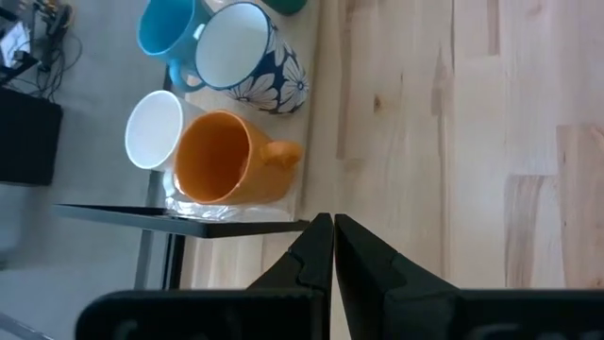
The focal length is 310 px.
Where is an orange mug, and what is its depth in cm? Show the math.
Pixel: (226, 161)
Edge pixels: (180, 141), (286, 191)
Span in the image = √((286 − 180)² + (191 − 141)²) = 117 px
Actual span ≈ 11.9 cm
Depth = focal length × actual span / span in the image = 310 × 11.9 / 117 = 31.5 cm
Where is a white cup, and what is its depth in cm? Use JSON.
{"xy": [154, 132], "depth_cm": 32.3}
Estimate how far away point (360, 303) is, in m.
0.072
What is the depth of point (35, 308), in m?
2.039
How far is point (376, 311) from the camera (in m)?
0.061
